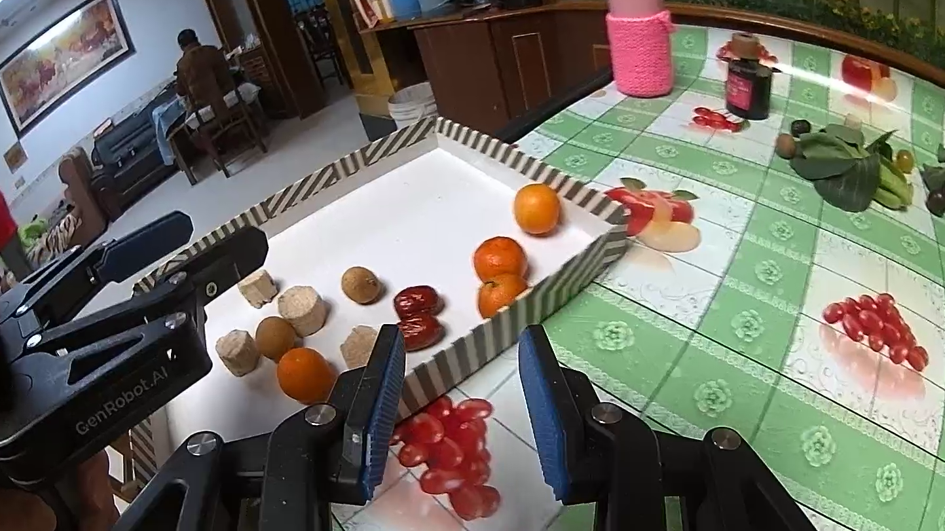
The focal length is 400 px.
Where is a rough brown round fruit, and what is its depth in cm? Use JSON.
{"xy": [362, 285], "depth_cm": 25.1}
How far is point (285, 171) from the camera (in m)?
2.56
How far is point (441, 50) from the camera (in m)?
1.54
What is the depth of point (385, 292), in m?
0.27
